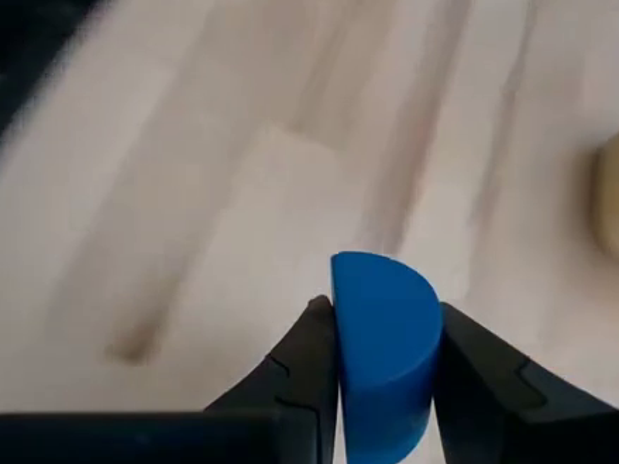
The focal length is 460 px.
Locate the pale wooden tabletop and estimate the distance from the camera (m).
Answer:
[238,181], 0.225 m

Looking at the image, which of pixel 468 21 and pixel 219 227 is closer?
pixel 219 227

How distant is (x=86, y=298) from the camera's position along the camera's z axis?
19.5 cm

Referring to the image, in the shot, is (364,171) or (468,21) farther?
(468,21)

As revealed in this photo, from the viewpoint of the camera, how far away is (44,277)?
0.193 meters

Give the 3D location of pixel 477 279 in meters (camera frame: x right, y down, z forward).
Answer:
(0.092, 0.026, 0.243)

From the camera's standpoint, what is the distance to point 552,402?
5.8 cm

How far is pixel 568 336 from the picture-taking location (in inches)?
9.78

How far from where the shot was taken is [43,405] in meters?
0.181

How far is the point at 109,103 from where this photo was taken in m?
0.219

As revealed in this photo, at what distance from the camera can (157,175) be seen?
215 mm

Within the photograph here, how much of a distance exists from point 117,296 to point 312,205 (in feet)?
0.320

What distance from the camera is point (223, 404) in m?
0.062

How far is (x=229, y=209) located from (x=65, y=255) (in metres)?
0.071

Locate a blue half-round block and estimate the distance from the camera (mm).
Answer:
[384,358], 81 mm

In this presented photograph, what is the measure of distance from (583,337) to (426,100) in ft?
0.542

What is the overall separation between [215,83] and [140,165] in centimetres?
5.7

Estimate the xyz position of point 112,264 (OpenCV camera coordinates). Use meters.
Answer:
(-0.084, 0.014, 0.201)

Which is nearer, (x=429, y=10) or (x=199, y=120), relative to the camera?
(x=199, y=120)
